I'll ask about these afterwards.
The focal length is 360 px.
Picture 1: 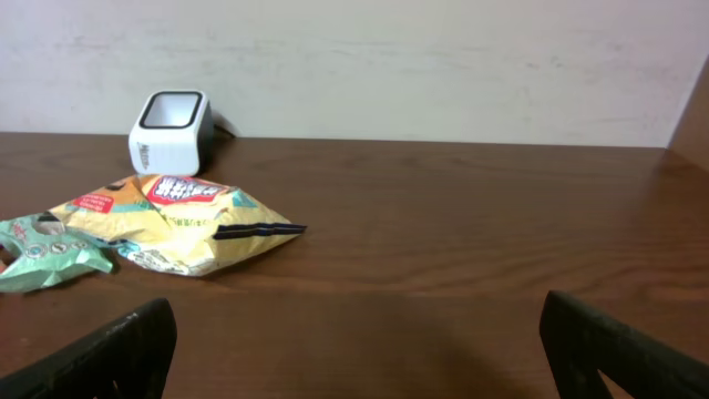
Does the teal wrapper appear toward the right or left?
Left
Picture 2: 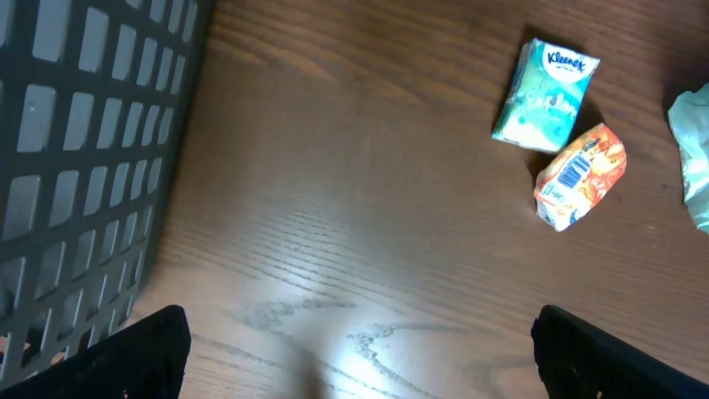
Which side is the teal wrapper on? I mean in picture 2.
Right
